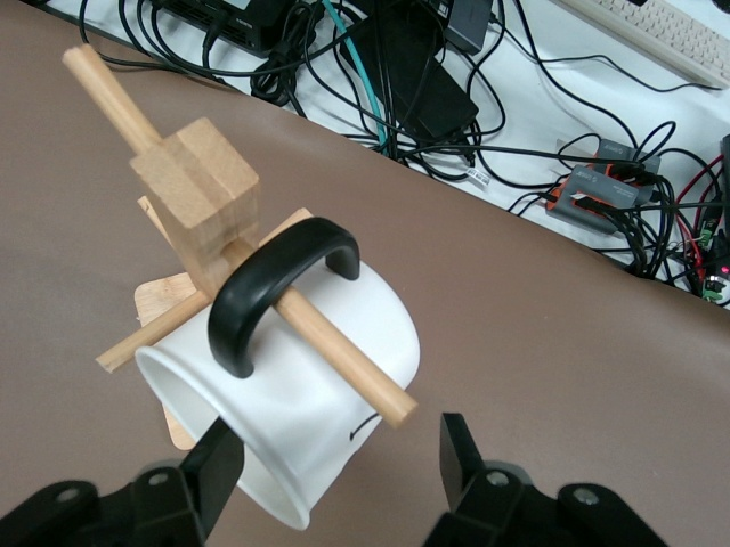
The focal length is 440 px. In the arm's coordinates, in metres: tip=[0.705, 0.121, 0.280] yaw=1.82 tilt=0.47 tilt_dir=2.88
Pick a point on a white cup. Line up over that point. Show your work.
White cup: pixel (298, 416)
Where the gripper would land: (340, 445)
Offset right in the picture: about -0.018 m
Offset up in the picture: about 0.011 m
Picture right, in the arm's axes = (cos(yaw), sin(yaw)) = (cos(1.82), sin(1.82)) = (-0.247, 0.969)
Picture up, in the arm's axes = (-sin(yaw), cos(yaw)) = (-0.969, -0.247)
Move = offset right * picture right + offset up * picture up = -0.018 * (-0.247, 0.969) + 0.011 * (-0.969, -0.247) = (-0.006, -0.020) m
Goal = tip + move = (0.705, 0.121) + (-0.006, -0.020) = (0.699, 0.101) m
Length of the move = sqrt((-0.006)^2 + (-0.020)^2) = 0.021 m
Lined up before the move (within 0.02 m)? 0.021 >= 0.02, so no
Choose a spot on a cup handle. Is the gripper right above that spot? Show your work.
Cup handle: pixel (315, 238)
Where the gripper would land: (340, 445)
Offset right in the picture: about -0.015 m
Offset up in the picture: about 0.066 m
Picture right, in the arm's axes = (cos(yaw), sin(yaw)) = (cos(1.82), sin(1.82)) = (-0.247, 0.969)
Picture up, in the arm's axes = (-sin(yaw), cos(yaw)) = (-0.969, -0.247)
Move = offset right * picture right + offset up * picture up = -0.015 * (-0.247, 0.969) + 0.066 * (-0.969, -0.247) = (-0.060, -0.031) m
Goal = tip + move = (0.705, 0.121) + (-0.060, -0.031) = (0.645, 0.090) m
Length of the move = sqrt((-0.060)^2 + (-0.031)^2) = 0.068 m
Lined up (within 0.02 m)? 0.068 >= 0.02, so no
